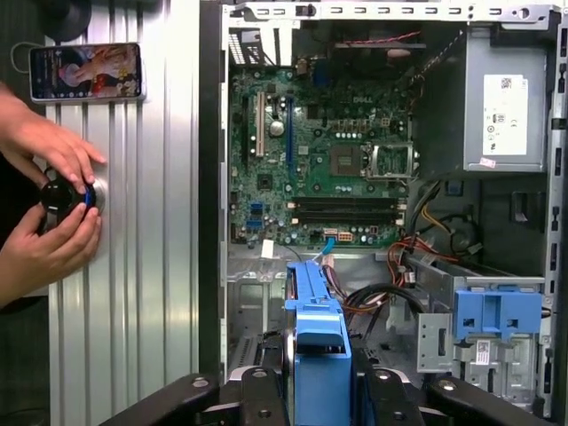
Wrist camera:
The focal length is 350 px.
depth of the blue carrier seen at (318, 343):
0.136 m
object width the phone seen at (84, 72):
0.076 m
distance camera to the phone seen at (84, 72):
0.493 m
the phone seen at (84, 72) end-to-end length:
0.164 m
